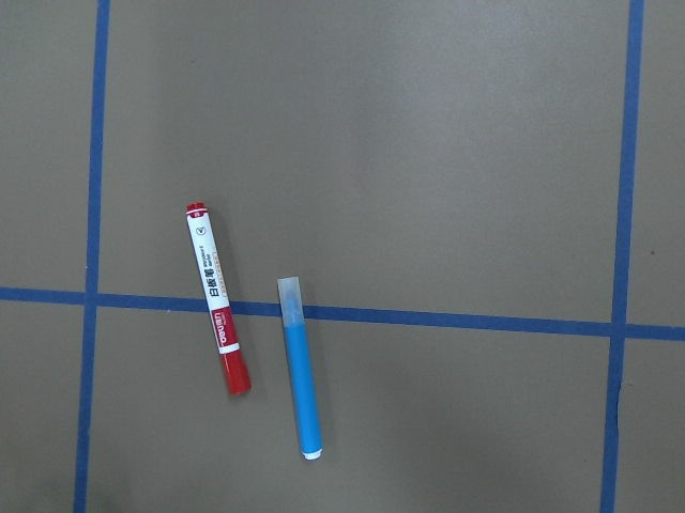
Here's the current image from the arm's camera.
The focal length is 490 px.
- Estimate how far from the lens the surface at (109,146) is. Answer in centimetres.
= 38.3
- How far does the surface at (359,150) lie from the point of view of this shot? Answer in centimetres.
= 36.8
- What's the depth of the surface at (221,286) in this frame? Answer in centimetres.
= 36.3
